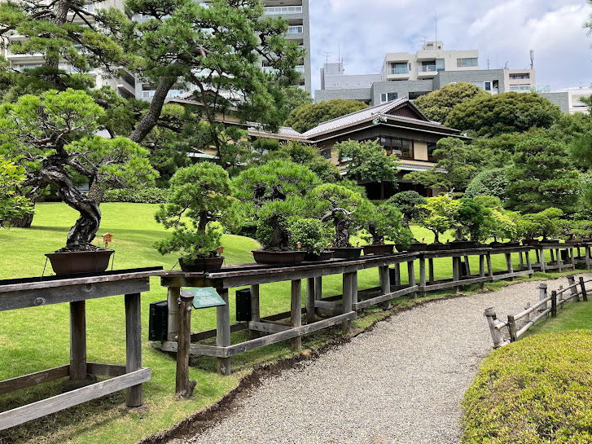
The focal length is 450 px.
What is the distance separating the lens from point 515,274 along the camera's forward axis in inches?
606

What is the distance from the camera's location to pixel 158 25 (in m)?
11.8

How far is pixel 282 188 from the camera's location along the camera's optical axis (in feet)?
23.2

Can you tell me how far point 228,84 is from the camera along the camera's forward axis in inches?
459

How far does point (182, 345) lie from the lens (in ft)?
15.2

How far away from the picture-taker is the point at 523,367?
3987mm

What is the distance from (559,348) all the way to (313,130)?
3215cm

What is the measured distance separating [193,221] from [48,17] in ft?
38.4

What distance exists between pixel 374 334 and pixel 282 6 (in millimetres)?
49190

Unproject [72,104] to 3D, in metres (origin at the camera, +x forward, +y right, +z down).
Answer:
(4.64, -2.27, -1.19)

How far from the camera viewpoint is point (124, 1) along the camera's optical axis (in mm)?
12168

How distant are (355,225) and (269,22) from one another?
609cm

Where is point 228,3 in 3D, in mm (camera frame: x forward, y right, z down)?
(12595, -1866, -6032)

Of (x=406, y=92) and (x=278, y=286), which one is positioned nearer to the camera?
(x=278, y=286)

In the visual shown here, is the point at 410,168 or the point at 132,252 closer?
the point at 132,252

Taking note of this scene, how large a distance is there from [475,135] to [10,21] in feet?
117

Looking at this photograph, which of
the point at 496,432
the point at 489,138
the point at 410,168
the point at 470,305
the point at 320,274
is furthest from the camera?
the point at 489,138

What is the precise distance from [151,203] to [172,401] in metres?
20.3

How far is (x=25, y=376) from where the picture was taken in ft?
13.8

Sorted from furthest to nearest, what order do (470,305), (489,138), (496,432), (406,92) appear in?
(406,92) → (489,138) → (470,305) → (496,432)

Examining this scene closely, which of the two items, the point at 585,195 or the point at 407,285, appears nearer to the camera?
the point at 585,195

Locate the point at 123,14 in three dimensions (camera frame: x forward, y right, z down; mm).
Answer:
(13497, -5097, -6134)

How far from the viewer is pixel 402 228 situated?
34.9ft
